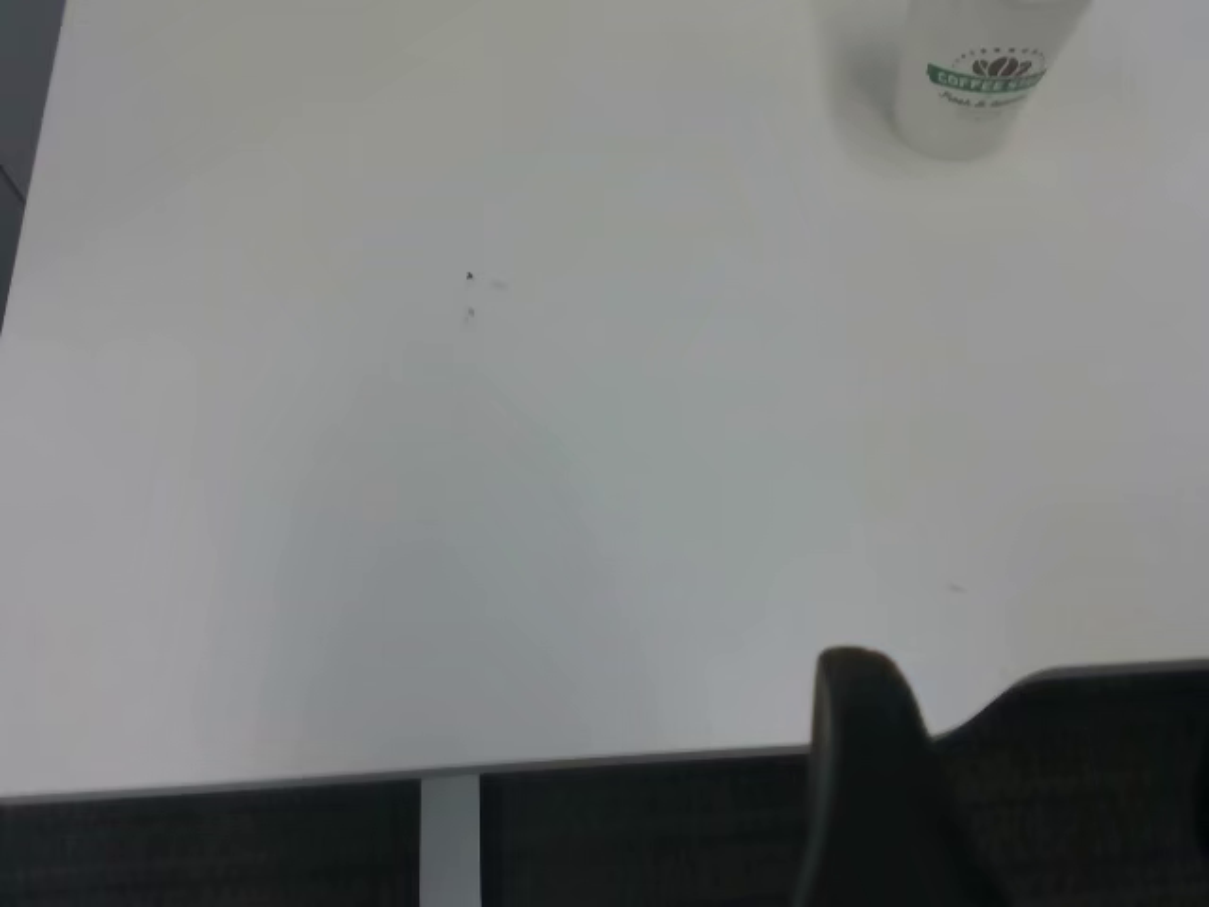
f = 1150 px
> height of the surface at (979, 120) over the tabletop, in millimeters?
31
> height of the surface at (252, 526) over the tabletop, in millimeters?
0
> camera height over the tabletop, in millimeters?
455
